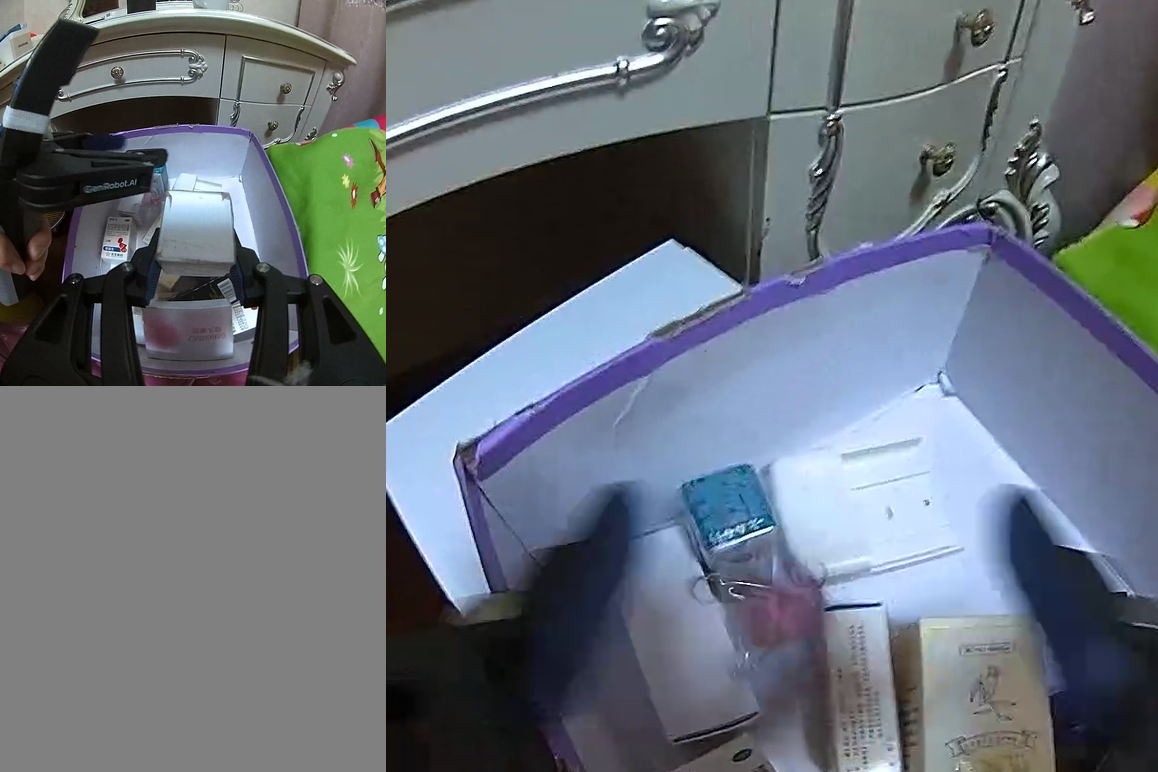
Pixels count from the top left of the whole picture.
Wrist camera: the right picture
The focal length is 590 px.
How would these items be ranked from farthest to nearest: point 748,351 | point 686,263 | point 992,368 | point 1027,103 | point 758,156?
point 1027,103, point 686,263, point 758,156, point 992,368, point 748,351

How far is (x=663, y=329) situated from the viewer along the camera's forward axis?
0.202m

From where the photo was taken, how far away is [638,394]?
0.205 m

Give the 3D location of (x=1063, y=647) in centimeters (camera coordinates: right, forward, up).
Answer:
(5.0, 8.7, -4.7)

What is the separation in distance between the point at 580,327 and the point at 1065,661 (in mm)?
323

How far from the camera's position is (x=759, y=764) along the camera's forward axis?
18.1cm

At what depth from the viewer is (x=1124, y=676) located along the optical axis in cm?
7.1

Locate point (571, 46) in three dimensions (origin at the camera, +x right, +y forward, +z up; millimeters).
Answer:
(-97, 230, 155)

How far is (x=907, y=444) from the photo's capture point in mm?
298

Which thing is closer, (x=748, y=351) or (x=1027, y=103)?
(x=748, y=351)

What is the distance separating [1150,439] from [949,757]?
0.154 metres

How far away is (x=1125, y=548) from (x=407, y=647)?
0.969ft

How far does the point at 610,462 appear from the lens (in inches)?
8.44

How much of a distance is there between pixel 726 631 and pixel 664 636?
2.6 cm

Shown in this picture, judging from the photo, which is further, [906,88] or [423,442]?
[906,88]

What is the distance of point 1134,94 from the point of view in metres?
0.552

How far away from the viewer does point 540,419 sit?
18.0cm

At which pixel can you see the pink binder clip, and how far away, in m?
(774, 618), 0.240 m
